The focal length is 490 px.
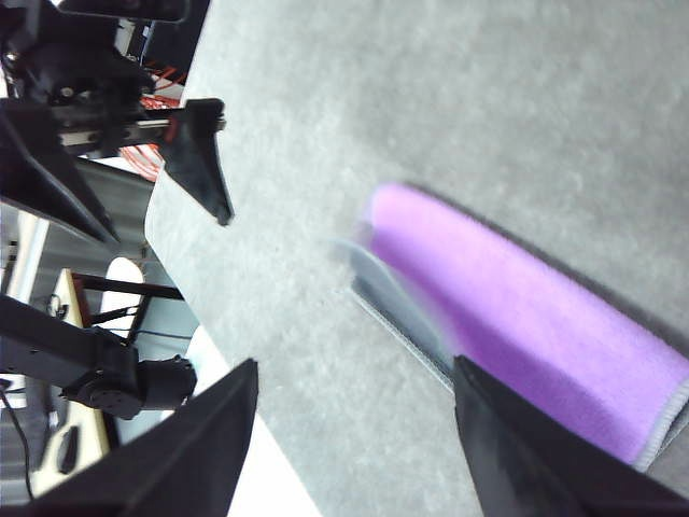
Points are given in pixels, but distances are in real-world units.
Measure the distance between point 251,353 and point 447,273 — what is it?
28.4 centimetres

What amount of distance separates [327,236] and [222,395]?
1.204 ft

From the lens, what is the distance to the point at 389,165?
41.6 cm

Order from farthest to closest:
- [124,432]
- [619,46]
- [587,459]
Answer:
[124,432] → [619,46] → [587,459]

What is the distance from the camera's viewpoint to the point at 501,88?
34.1 cm

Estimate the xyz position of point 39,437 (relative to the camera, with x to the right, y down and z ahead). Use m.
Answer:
(-0.750, 0.431, 1.163)

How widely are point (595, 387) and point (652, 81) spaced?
166 mm

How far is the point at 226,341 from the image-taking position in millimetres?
583

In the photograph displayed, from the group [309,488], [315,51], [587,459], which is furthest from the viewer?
[315,51]

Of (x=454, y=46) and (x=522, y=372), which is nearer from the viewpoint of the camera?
(x=522, y=372)

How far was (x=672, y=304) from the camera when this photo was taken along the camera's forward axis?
9.57 inches

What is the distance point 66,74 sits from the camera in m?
0.248

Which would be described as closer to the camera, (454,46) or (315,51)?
(454,46)

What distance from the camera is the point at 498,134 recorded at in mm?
335

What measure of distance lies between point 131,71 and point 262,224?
11.98 inches

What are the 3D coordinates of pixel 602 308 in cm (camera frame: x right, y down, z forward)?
(12.9, 2.7, 25.4)

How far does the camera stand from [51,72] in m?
0.246

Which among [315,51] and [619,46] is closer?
[619,46]

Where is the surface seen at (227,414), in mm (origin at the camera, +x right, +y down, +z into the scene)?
(-26, 32, 100)

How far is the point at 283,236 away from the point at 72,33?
29.7 centimetres

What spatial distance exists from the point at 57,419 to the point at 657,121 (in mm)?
1304

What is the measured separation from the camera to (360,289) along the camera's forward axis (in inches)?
16.01

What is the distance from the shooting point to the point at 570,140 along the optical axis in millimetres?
295
